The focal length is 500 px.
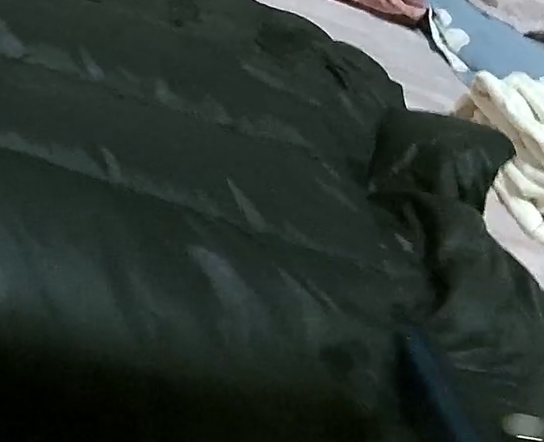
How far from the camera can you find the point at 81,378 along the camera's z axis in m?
0.080

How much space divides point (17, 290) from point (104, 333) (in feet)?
0.057

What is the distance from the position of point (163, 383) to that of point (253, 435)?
22 mm

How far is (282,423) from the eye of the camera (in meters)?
0.096

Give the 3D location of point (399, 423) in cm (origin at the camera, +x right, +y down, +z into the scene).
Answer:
(2.9, 4.6, 10.4)

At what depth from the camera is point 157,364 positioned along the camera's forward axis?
3.41 inches

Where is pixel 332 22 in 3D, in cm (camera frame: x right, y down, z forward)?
(7.3, -23.5, 55.3)

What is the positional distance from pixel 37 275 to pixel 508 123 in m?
0.363

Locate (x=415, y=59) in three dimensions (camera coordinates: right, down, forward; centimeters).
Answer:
(18.0, -19.9, 57.7)

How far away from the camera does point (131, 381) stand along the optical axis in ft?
0.275

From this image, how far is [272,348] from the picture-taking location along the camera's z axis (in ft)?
0.327

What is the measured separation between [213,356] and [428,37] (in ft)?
2.415

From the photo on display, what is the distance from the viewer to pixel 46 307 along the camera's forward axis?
80 mm

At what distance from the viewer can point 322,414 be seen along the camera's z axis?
99 millimetres

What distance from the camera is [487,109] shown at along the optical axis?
0.378 meters

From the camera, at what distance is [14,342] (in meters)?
0.075
